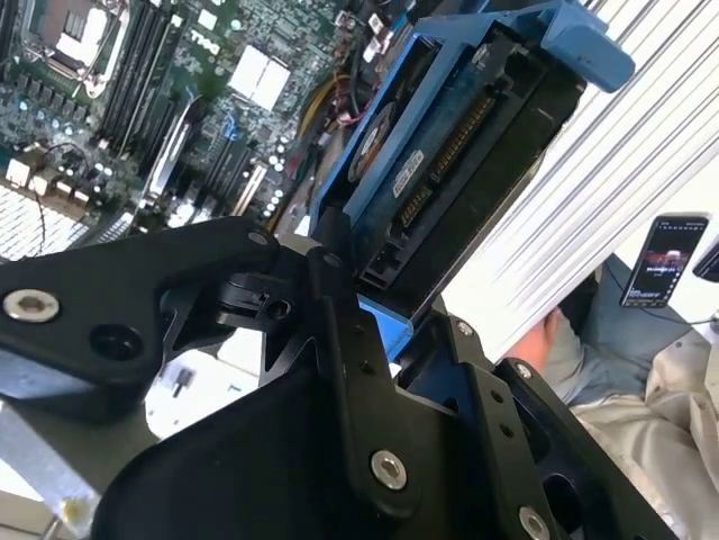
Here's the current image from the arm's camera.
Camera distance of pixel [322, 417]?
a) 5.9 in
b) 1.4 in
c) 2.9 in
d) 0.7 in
c
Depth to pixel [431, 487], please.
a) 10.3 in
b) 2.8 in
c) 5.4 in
b
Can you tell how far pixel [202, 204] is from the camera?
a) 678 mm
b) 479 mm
b
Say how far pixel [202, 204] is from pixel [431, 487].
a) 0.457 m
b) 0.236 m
a
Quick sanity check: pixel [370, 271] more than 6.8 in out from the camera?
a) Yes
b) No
b
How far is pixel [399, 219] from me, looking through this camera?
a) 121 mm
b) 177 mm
a
